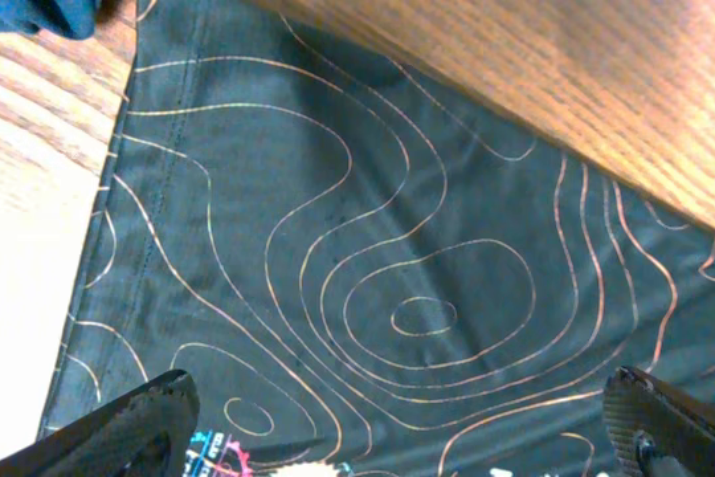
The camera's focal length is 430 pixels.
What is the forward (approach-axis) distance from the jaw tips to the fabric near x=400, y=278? 9.3 cm.
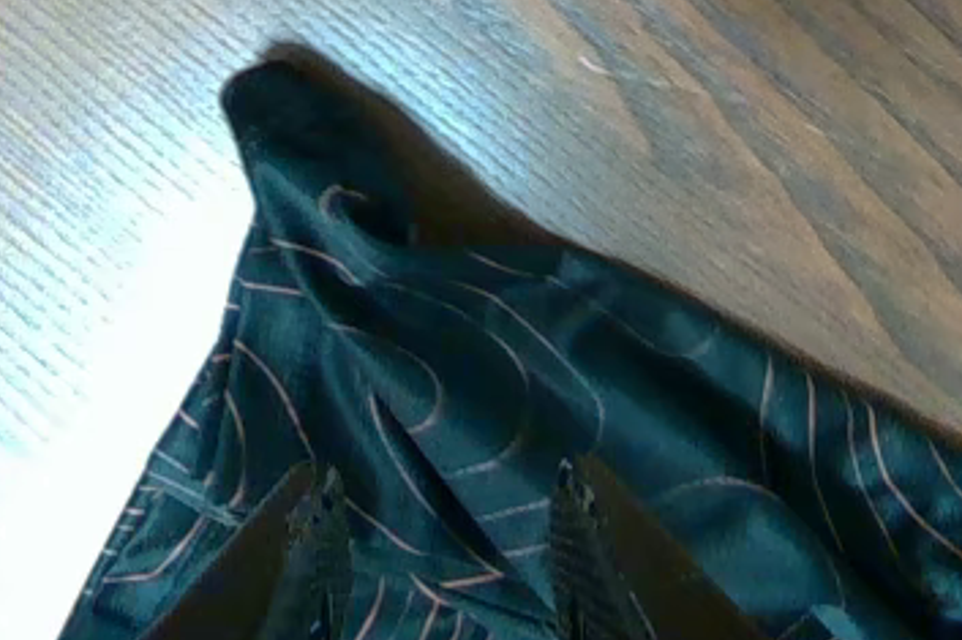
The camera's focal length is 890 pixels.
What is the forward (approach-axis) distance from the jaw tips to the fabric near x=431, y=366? 10.3 cm.
